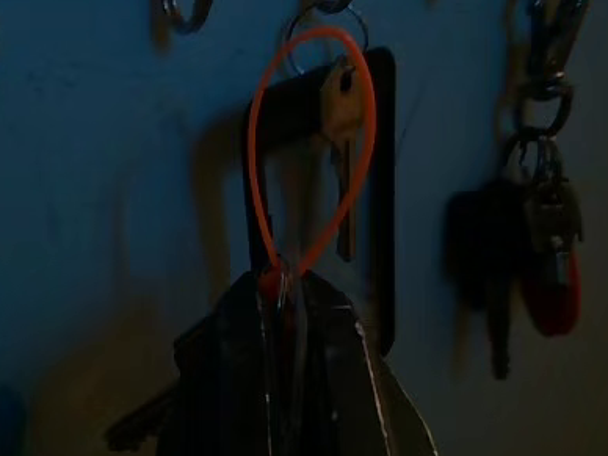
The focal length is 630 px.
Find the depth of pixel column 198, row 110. roughly 5.8 in
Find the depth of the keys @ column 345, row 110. roughly 6.2 in
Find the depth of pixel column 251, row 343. roughly 3.3 in
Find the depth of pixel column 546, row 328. roughly 9.4 in
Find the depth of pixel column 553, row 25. roughly 8.1 in
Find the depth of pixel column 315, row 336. roughly 3.5 in
